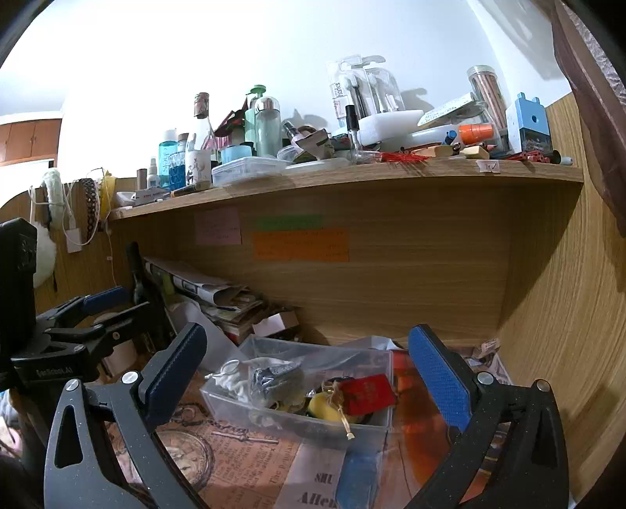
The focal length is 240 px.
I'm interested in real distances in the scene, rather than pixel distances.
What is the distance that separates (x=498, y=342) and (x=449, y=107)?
0.413m

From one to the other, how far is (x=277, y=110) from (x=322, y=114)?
0.125m

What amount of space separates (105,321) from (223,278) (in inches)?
18.53

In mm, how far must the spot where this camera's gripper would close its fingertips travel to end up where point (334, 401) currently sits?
197

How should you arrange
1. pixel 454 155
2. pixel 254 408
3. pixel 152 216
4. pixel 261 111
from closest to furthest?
pixel 454 155 → pixel 254 408 → pixel 261 111 → pixel 152 216

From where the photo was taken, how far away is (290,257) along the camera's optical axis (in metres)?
0.492

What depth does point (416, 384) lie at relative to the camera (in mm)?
352

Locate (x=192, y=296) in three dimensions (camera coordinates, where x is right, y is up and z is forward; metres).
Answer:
(-0.234, -0.074, 0.455)

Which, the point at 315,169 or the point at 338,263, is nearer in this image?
the point at 315,169

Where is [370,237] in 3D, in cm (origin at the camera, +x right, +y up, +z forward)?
(11.5, 4.1, 42.3)

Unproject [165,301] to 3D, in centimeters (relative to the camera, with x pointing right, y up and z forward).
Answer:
(-28.6, -8.4, 42.6)

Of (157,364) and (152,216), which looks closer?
(157,364)

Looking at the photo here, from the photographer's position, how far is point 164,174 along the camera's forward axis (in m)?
0.417

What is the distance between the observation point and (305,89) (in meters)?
0.407

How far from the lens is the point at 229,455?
23.9cm

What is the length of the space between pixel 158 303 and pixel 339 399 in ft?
1.191

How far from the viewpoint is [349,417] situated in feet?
0.790

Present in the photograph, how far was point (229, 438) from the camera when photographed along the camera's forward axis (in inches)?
10.68

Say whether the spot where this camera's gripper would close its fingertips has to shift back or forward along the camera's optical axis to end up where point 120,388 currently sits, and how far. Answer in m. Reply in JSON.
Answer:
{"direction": "back", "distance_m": 0.074}

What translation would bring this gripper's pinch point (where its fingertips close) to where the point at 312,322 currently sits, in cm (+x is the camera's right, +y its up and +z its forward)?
(1.1, -9.9, 38.2)

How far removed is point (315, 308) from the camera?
500 millimetres

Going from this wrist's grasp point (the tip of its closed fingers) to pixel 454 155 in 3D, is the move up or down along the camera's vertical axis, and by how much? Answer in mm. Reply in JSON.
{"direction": "up", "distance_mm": 129}

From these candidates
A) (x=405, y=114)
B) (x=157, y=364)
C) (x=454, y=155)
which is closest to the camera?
(x=157, y=364)

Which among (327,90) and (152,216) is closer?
(327,90)

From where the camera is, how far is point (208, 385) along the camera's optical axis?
29.4 centimetres

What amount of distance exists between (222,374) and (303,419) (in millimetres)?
133

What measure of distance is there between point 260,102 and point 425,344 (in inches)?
15.24
